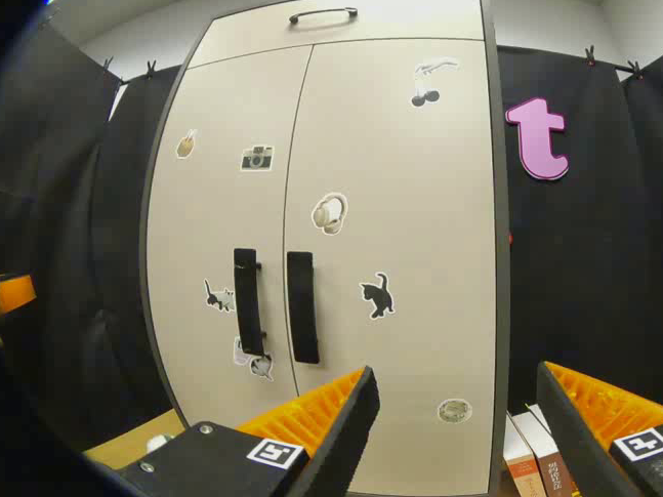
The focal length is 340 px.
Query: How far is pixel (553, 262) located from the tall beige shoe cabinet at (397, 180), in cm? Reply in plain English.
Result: Straight-line distance, pixel (553, 262) to the tall beige shoe cabinet at (397, 180): 69.2 cm.
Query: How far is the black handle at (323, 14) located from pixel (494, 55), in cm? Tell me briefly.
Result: Straight-line distance, the black handle at (323, 14) to pixel (494, 55): 30.0 cm.
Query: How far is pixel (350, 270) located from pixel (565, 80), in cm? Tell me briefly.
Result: Straight-line distance, pixel (350, 270) to pixel (565, 80): 106.7 cm.
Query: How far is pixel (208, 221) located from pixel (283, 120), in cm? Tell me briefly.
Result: Straight-line distance, pixel (208, 221) to pixel (283, 120): 18.7 cm.
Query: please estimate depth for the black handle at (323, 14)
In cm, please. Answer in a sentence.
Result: The black handle at (323, 14) appears at a camera distance of 42.5 cm.
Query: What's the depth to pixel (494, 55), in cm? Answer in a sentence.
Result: Looking through the camera, pixel (494, 55) is about 33.7 cm away.
